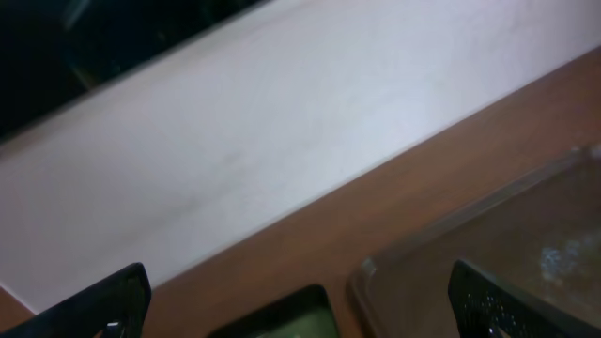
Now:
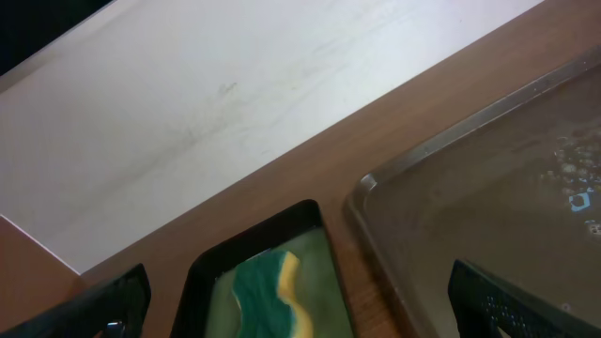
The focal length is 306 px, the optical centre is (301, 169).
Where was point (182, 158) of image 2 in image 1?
[182, 219]
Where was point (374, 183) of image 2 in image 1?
[374, 268]
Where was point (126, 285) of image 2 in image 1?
on the gripper
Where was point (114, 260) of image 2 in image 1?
hidden
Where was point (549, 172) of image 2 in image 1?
[532, 277]
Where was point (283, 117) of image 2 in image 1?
[283, 183]
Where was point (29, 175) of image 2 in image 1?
[23, 233]
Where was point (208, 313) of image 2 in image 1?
out of view
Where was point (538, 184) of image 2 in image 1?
[524, 289]
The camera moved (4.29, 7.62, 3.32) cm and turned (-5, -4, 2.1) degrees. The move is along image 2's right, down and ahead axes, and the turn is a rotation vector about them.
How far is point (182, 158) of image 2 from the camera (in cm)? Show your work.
Match in image 1: (182, 219)
Lens distortion: small
Corrected for the turn = (182, 219) rotated by (5, 4, -2.1) degrees = (208, 195)
Shift in y = 195 - 158 = 37 px
Pixels from centre = 195 - 169 = 26 px
Depth = (focal length * move down - pixels from centre * move ahead) / shift = (306 * 7.62 - 26 * 3.32) / 37 = (2331.72 - 86.32) / 37 = 2245.4 / 37 = 60.7 cm
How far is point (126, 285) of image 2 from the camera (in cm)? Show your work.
Match in image 1: it moves with the camera, so can't triangulate
Depth ≈ 8.3 cm
